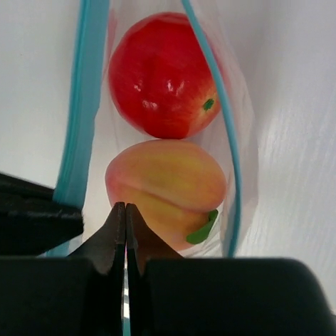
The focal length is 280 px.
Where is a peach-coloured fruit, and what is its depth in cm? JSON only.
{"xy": [167, 188], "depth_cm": 16.0}
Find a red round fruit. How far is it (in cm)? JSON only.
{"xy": [163, 75], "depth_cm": 16.2}
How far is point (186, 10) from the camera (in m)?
0.217
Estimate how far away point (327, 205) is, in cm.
21.2
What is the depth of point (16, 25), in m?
0.278
